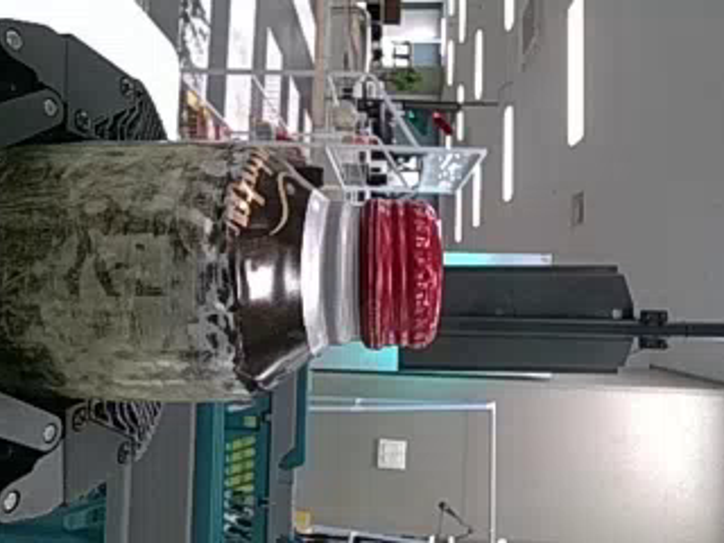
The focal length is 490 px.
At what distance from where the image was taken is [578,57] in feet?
14.517

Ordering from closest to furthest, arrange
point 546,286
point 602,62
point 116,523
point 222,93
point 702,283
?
point 116,523, point 546,286, point 702,283, point 222,93, point 602,62

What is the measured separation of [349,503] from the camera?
223.8 cm

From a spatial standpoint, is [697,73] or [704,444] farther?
[697,73]

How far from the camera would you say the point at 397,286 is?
0.128 meters

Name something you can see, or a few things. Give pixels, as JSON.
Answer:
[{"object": "red-capped bottle", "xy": [98, 272]}]

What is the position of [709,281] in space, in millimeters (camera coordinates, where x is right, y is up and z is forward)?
(1796, -53, 2556)

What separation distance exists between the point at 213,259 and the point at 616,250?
3899 mm

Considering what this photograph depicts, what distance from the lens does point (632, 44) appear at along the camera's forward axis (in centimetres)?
362.4

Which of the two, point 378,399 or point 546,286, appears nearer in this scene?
point 546,286

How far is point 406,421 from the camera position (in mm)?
2249

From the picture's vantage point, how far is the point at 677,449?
2158 millimetres

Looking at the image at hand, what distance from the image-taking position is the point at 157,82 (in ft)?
2.203

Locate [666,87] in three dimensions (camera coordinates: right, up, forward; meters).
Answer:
(1.936, 1.176, 3.133)

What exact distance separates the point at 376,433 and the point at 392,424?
0.084 meters

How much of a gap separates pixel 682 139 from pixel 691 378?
1.428 metres

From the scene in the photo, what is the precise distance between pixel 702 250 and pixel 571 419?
1259mm

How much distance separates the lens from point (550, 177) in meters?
4.944
